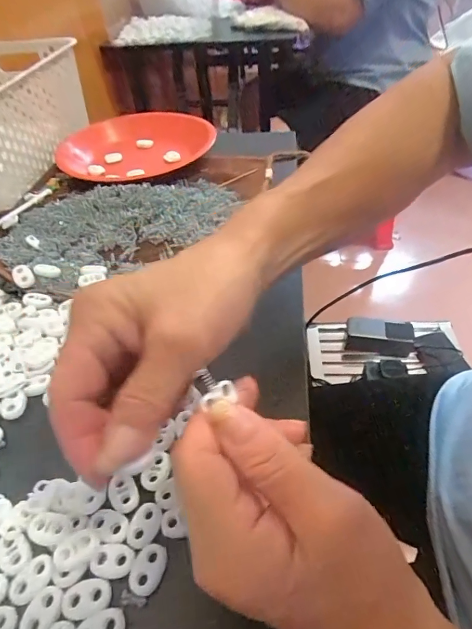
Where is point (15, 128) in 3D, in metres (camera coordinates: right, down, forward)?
(-0.391, -0.331, 0.703)

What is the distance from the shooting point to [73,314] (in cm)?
17.1

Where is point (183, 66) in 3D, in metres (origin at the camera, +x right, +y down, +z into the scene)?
(-0.153, -0.725, 1.156)

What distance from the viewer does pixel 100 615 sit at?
7.29 inches

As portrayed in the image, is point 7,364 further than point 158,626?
Yes

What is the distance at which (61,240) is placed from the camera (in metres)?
0.40

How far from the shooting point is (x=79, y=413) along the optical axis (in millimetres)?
168

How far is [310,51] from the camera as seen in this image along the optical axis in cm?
108.1

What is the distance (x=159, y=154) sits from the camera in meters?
0.53

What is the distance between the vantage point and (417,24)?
1.11 m

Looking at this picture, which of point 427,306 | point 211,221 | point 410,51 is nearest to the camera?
point 211,221

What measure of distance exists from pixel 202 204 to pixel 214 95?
1.08 m

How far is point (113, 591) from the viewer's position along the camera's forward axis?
19.2cm

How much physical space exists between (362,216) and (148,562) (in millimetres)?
232

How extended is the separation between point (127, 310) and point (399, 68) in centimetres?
137.5

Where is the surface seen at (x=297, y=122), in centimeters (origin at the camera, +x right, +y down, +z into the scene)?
(19.5, -61.2, 126.4)

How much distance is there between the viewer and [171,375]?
169 mm

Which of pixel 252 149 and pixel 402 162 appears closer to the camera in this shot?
pixel 402 162

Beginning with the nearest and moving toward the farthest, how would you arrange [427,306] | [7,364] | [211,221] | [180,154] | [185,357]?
[185,357], [7,364], [211,221], [180,154], [427,306]

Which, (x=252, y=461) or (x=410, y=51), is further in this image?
(x=410, y=51)

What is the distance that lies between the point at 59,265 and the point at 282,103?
1.05 meters

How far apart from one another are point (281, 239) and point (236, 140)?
1.372 feet

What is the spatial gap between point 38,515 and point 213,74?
130.5 cm
